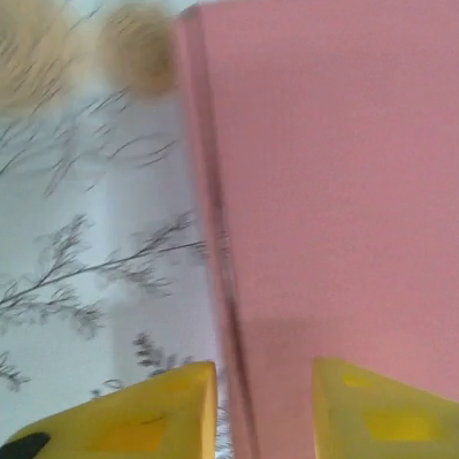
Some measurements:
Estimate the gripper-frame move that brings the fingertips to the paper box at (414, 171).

4.4 cm to the right / 2.7 cm up / 5.5 cm forward

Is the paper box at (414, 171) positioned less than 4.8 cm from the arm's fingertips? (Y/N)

N

